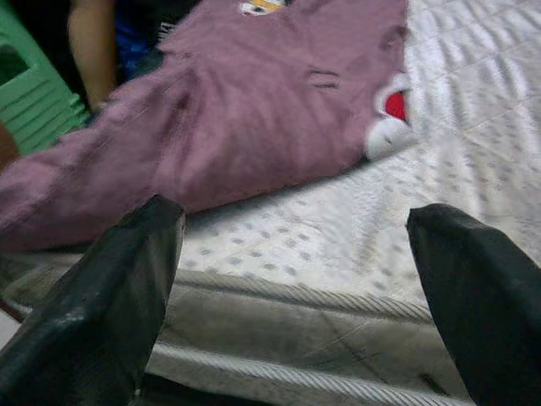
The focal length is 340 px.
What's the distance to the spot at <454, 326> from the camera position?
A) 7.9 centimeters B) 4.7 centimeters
A) 7.9 centimeters
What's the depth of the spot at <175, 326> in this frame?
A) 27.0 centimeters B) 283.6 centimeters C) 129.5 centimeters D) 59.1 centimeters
A) 27.0 centimeters
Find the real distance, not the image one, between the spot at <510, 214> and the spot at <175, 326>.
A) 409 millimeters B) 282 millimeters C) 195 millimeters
B) 282 millimeters
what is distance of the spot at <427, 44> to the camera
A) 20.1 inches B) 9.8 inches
A) 20.1 inches
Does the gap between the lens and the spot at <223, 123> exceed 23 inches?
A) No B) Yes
A) No
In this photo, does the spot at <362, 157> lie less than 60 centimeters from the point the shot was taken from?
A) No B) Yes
B) Yes
